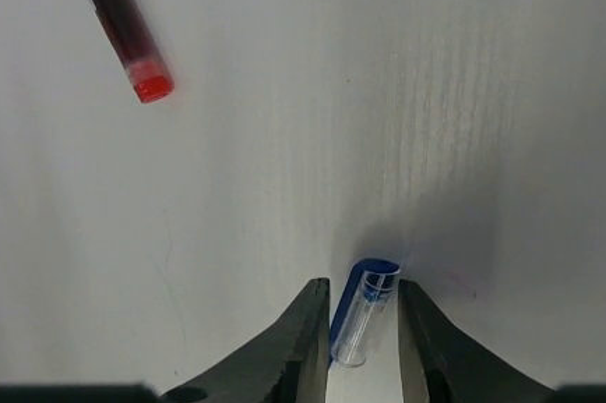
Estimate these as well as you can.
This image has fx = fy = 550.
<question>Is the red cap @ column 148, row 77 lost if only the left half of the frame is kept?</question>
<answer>no</answer>
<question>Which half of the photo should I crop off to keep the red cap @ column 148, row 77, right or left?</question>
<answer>right</answer>
